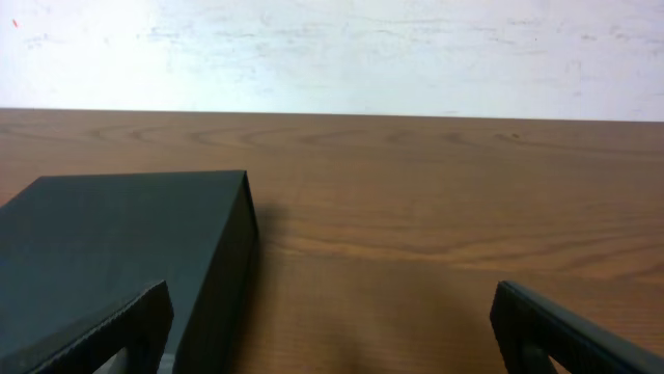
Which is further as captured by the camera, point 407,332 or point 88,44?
point 88,44

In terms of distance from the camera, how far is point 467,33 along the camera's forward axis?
512 millimetres

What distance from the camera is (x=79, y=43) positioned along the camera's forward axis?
1.982 feet

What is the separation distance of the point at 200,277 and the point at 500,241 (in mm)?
288

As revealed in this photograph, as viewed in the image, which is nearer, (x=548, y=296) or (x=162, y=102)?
(x=548, y=296)

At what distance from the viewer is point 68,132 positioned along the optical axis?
605 millimetres

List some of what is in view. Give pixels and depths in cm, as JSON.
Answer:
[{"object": "white wall", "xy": [332, 52], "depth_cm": 55.3}]

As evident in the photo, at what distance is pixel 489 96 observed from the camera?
56.1 centimetres

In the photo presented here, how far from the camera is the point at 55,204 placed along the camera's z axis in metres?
0.283

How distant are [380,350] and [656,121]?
616 mm

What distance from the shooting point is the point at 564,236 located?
13.54 inches

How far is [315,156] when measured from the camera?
499mm

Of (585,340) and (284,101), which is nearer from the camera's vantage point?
(585,340)

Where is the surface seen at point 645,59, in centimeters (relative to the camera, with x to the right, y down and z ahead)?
(47.1, -18.7, 49.7)

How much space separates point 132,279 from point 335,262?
0.177 m

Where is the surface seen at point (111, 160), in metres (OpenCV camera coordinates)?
(-0.333, -0.038, 0.512)

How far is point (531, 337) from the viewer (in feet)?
0.255

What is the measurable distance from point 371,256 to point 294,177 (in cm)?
17.0
